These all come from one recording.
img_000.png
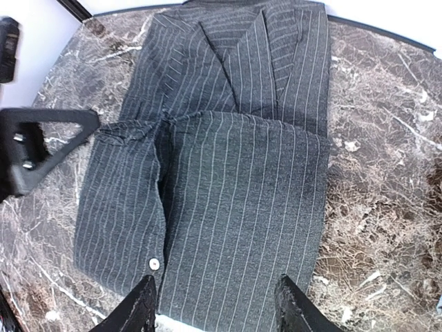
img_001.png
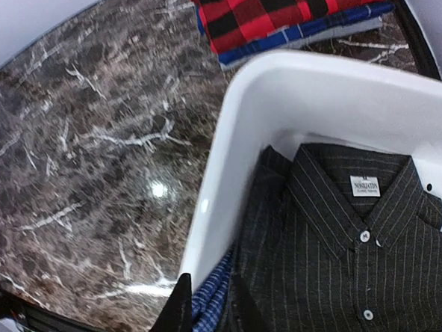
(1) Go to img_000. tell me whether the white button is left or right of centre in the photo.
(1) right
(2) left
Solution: (2) left
